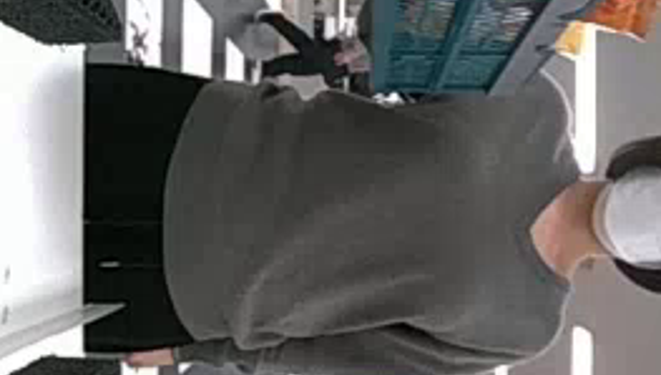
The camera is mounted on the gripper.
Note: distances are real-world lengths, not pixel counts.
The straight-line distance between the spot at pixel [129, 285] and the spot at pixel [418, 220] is 36.9 cm.
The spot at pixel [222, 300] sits 67.9 cm from the camera.
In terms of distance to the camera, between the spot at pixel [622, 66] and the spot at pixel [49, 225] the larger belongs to the spot at pixel [622, 66].
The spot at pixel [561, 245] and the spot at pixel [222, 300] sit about 45.2 cm from each other.
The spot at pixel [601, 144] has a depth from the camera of 379.0 cm.
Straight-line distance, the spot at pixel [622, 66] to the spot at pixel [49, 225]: 374.4 cm.
